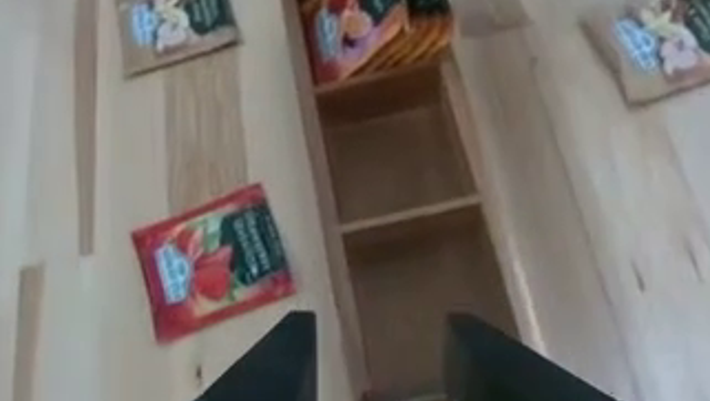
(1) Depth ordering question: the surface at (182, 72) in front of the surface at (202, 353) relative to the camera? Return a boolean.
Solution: false
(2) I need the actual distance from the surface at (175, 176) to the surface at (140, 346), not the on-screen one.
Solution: approximately 98mm
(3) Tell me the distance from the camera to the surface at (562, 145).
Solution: approximately 378mm
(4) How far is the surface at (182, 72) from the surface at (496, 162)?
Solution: approximately 195mm
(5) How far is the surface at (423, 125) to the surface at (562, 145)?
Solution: approximately 72mm
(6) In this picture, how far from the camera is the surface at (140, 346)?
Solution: approximately 358mm
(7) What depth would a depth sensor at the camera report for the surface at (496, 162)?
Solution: approximately 378mm
